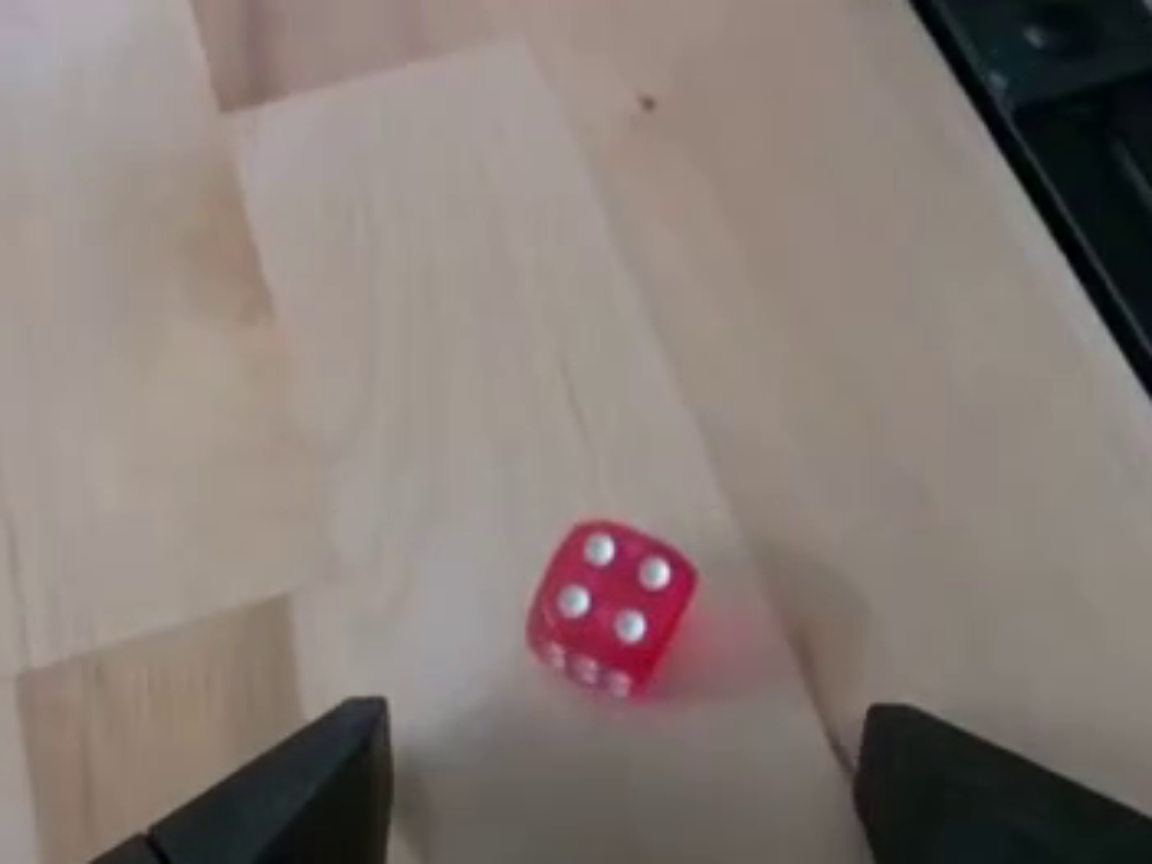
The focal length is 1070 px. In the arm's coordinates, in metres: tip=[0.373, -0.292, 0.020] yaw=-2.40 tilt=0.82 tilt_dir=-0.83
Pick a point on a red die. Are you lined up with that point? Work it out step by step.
Red die: at (612, 609)
Spot straight below the gripper: (631, 770)
Error right in the picture ~ -0.003 m
Error up in the picture ~ 0.011 m
Picture right, in the arm's axes = (cos(yaw), sin(yaw)) = (cos(-2.40), sin(-2.40)) = (-0.737, -0.675)
Picture up, in the arm's axes = (-sin(yaw), cos(yaw)) = (0.675, -0.737)
Move = error right * picture right + error up * picture up = -0.003 * (-0.737, -0.675) + 0.011 * (0.675, -0.737) = (0.010, -0.006) m
Target = tip + move = (0.373, -0.292) + (0.010, -0.006) = (0.383, -0.298) m
Distance to move = sqrt(0.010**2 + (-0.006)**2) = 0.012 m
Lined up (within 0.02 m)? 0.012 < 0.02, so yes
